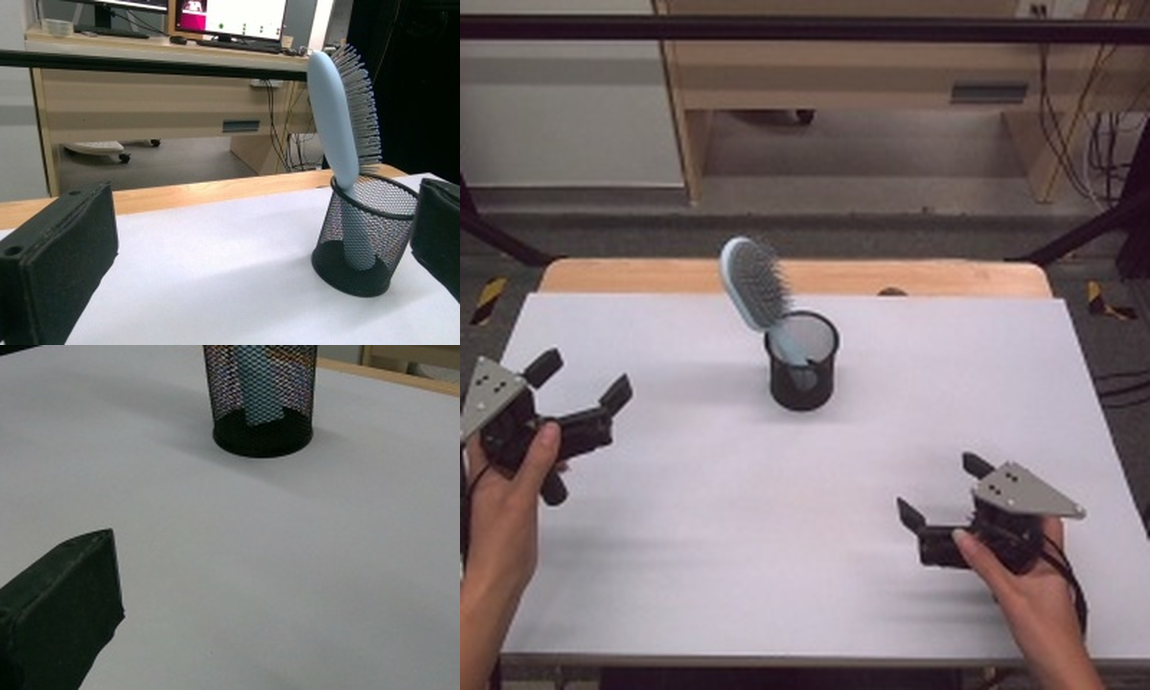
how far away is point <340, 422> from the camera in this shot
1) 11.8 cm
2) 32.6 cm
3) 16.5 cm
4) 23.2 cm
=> 2
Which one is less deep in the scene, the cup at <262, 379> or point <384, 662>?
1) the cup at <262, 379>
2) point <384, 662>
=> 2
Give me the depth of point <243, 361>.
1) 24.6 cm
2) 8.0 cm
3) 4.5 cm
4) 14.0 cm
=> 1
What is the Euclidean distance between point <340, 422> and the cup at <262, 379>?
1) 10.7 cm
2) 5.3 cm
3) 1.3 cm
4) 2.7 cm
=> 1
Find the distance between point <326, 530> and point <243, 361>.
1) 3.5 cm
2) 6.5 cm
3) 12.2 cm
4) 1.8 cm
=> 3
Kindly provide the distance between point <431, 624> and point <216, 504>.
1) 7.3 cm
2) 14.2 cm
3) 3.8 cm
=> 2
